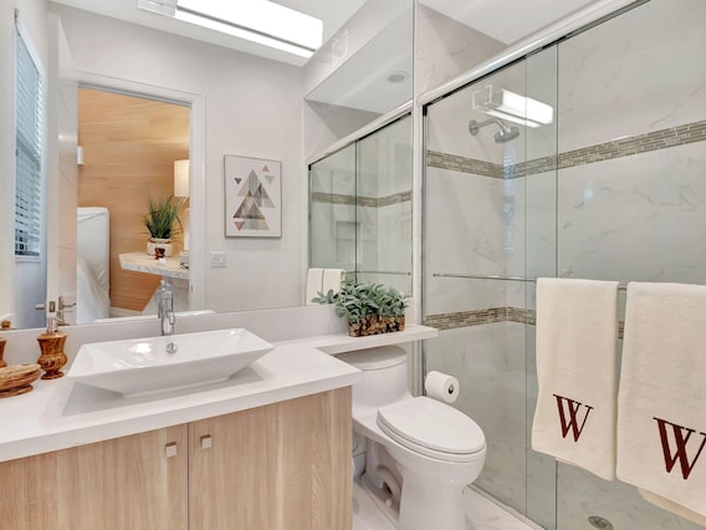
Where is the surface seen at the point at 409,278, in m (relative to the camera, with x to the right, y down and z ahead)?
(0.31, 0.07, 2.11)

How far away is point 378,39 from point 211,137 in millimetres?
1163

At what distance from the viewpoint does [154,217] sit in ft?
4.62

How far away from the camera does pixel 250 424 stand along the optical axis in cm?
103

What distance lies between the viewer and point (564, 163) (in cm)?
216

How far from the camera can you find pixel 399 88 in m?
2.11

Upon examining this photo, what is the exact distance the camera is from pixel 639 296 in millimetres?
1262

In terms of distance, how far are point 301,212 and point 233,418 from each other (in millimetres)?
1005

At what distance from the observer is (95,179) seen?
1306 mm

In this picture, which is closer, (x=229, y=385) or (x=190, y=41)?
(x=229, y=385)

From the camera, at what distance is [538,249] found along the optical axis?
2130 mm

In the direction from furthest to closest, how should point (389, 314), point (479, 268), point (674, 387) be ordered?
point (479, 268) → point (389, 314) → point (674, 387)

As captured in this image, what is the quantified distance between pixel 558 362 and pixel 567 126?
1.39 metres

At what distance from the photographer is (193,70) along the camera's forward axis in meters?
1.46

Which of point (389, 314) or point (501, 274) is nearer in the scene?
point (389, 314)

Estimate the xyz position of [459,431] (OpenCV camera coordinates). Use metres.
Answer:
(0.41, 0.65, 1.47)

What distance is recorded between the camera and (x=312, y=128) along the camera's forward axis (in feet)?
5.88

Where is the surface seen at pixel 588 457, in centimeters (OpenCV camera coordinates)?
(85, 70, 140)

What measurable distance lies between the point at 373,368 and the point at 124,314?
3.51 feet

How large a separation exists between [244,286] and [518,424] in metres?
1.68

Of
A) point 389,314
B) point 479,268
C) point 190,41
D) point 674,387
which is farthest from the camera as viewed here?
point 479,268

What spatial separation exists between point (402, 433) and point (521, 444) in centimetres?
100

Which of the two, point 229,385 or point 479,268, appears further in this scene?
point 479,268
